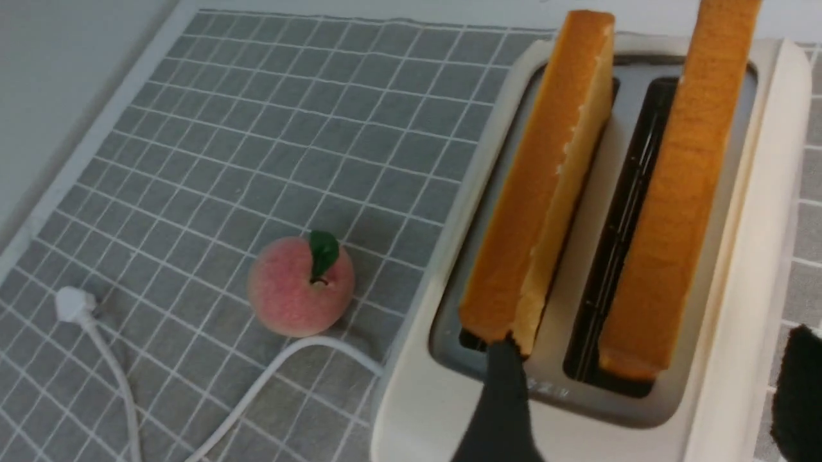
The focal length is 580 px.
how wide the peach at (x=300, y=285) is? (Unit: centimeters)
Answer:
About 7.9 centimeters.
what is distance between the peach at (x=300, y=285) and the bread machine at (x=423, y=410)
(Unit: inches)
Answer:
About 8.9 inches.
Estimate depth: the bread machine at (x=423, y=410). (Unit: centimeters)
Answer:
About 21.7 centimeters.
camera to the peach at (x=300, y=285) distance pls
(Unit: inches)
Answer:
About 16.6 inches.
